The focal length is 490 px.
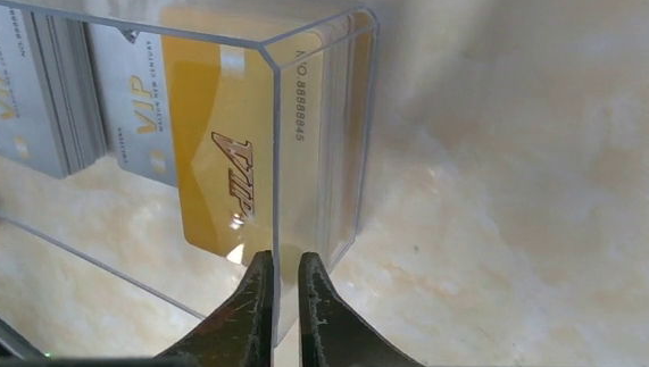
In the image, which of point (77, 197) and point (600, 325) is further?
point (77, 197)

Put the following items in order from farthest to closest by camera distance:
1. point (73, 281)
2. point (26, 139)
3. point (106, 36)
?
point (73, 281) > point (26, 139) > point (106, 36)

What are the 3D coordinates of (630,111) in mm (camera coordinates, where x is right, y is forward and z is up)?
(81, 133, 19)

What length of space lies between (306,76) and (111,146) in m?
0.139

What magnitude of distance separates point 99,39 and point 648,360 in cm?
22.7

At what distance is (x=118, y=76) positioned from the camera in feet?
0.624

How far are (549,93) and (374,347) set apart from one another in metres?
0.096

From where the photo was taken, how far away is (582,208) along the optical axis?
14.9cm

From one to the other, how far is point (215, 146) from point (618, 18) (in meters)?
0.116

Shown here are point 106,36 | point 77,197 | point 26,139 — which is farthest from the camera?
point 77,197

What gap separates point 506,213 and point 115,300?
255 millimetres

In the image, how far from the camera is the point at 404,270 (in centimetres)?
19.1

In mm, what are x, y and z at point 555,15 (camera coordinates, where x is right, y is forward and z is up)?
(60, 131, 44)

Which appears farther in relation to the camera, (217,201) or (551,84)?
(217,201)

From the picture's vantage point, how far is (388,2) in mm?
149

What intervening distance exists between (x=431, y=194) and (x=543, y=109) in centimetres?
4.6

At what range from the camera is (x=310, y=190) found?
0.153 m

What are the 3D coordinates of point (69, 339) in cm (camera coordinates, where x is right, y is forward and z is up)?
(-20.3, 37.8, -12.4)

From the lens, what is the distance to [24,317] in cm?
40.2

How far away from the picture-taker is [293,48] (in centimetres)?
13.1

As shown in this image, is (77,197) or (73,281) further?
(73,281)

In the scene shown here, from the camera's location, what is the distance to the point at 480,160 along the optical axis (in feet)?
0.517

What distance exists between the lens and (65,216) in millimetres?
295
